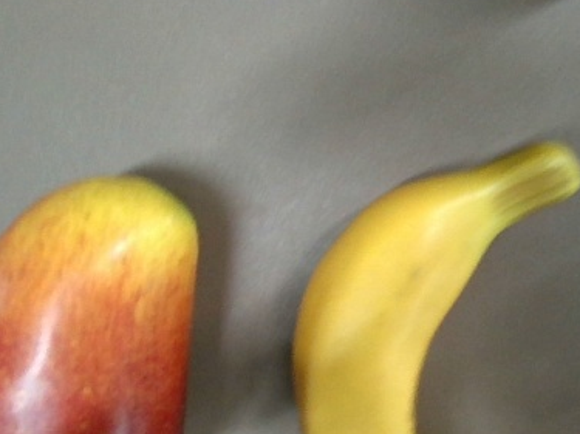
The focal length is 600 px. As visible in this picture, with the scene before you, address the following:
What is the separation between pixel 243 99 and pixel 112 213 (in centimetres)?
5.6

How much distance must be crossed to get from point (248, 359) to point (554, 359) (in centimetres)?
10.0

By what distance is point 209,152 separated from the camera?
0.637 feet

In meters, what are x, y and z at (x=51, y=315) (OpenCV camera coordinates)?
(-0.059, 0.025, 0.153)

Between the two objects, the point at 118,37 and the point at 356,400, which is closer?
the point at 356,400

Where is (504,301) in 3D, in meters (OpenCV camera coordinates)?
(0.068, 0.027, 0.183)

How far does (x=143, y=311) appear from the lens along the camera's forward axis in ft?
0.521

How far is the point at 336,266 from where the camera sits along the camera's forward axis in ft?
0.529

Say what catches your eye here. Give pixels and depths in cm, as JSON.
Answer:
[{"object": "banana", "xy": [393, 400], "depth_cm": 15.7}]

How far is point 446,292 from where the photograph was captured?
0.157 metres

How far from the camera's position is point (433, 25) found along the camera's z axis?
0.179 meters

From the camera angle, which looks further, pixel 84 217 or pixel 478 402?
pixel 478 402

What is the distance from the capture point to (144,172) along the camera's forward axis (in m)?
0.198

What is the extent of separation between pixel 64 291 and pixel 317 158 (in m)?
0.082

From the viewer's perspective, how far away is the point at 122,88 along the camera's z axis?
0.645 ft

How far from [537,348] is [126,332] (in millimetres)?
125

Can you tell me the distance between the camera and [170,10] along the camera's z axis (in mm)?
192

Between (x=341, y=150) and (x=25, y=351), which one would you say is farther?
(x=341, y=150)
